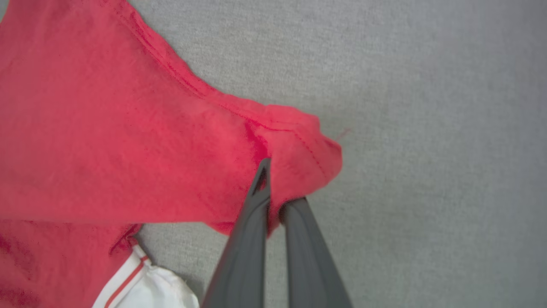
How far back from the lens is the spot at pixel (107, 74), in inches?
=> 6.8 in.
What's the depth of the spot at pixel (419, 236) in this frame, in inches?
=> 6.5 in.
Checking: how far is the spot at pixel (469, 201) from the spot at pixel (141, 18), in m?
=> 0.323 m.
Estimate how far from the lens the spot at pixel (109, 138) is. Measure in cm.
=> 16.9 cm.
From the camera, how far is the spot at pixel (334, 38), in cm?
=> 17.7 cm.
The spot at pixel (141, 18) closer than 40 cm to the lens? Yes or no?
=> Yes.
